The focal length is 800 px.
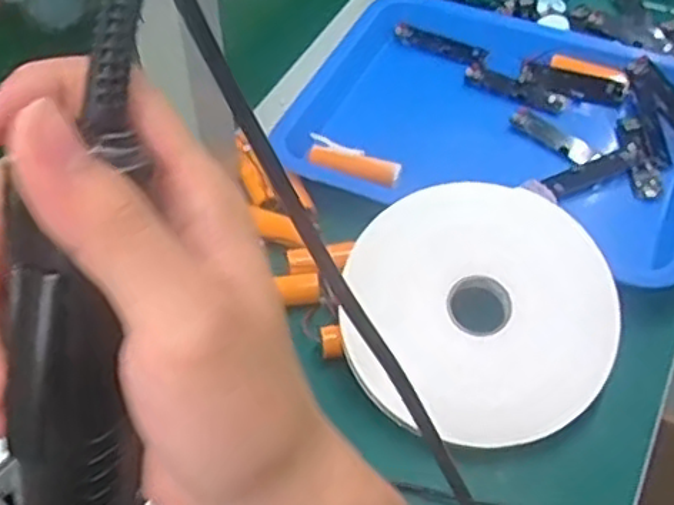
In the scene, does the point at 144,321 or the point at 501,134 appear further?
the point at 501,134

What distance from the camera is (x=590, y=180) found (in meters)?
0.645

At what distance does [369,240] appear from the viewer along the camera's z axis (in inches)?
21.12

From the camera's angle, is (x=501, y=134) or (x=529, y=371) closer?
(x=529, y=371)

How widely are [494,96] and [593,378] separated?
11.60 inches

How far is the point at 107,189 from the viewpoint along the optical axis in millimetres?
174

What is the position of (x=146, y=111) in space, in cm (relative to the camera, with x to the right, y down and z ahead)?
(-5.1, -3.8, 21.7)

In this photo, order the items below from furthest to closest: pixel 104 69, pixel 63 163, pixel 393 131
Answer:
1. pixel 393 131
2. pixel 104 69
3. pixel 63 163

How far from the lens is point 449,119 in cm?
68.6

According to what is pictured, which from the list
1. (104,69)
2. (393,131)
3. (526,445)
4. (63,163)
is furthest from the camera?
(393,131)

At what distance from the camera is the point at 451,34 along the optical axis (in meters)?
0.762

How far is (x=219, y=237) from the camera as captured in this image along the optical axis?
21.1 cm

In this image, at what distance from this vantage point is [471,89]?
0.712 meters

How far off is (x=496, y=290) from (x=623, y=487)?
0.144m

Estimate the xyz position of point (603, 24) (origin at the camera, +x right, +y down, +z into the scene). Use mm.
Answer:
(259, -221, 775)

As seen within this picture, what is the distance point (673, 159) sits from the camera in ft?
2.124

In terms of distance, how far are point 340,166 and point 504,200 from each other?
14.2cm

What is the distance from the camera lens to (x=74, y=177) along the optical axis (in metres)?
0.170

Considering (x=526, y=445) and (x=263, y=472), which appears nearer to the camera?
(x=263, y=472)

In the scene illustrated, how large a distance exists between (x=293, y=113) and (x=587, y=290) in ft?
0.916

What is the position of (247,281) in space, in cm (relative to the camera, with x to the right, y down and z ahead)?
(-2.3, 0.8, 20.9)

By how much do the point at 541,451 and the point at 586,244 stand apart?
14.3 centimetres

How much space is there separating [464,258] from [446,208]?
0.124 ft
